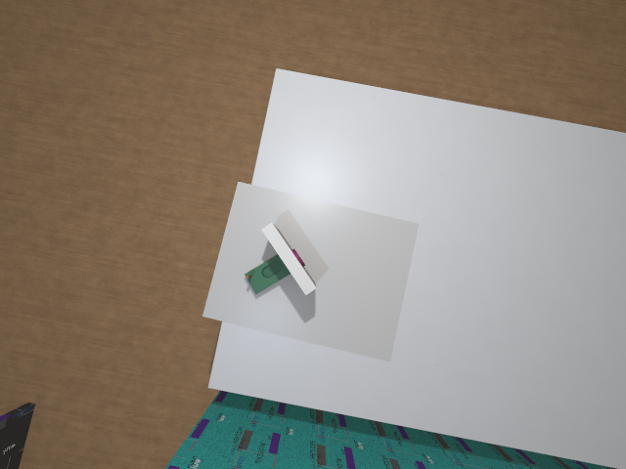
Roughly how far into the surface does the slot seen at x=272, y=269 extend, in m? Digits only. 0.015
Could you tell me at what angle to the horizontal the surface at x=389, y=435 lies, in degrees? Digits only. 90
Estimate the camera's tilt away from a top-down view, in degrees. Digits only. 5
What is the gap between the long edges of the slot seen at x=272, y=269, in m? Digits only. 0.033
